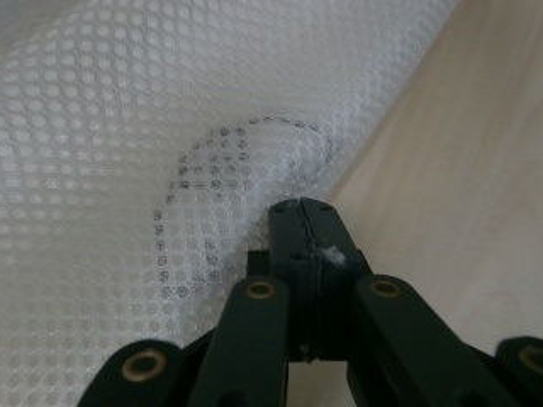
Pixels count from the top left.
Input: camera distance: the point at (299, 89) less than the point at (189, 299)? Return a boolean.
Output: false
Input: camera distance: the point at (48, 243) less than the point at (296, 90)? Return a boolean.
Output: true
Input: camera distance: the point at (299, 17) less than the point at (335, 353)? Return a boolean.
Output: false
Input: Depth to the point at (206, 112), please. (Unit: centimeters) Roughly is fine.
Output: 12 cm
